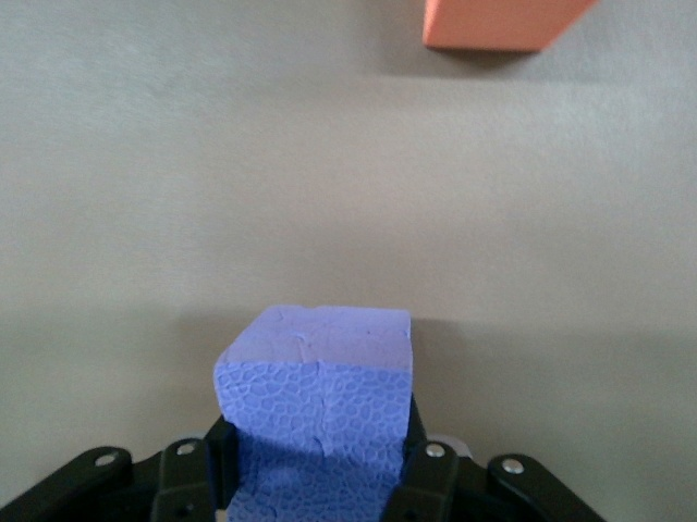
Input: Quick one: depth of the purple block at <318, 404>, in inches? Reply in plain English.
Output: In this image, the depth of the purple block at <318, 404> is roughly 4.8 inches.
Input: So how far away from us is pixel <476, 331> in this picture, in inches? Reply in plain English.
Output: Pixel <476, 331> has a depth from the camera of 9.3 inches.
Input: Camera-to-orange block at <496, 22> range, in inches? Reply in plain English.
Output: The estimated depth of the orange block at <496, 22> from the camera is 7.2 inches.
Input: What's the range from the camera to pixel <118, 27>, in inches? Reply in plain English.
Output: In this image, the depth of pixel <118, 27> is roughly 8.7 inches.
Input: What's the depth to pixel <58, 395>, in inches? Reply in plain English.
Output: In this image, the depth of pixel <58, 395> is roughly 10.0 inches.
Input: Compute the norm of the vector from the purple block at <318, 404> to the orange block at <496, 22>. Use inches. Reply in plain English.
Output: The 3D distance between the purple block at <318, 404> and the orange block at <496, 22> comes to 6.9 inches.
Input: Is the separation between pixel <97, 477> and the camera under 2 inches?
Output: nope
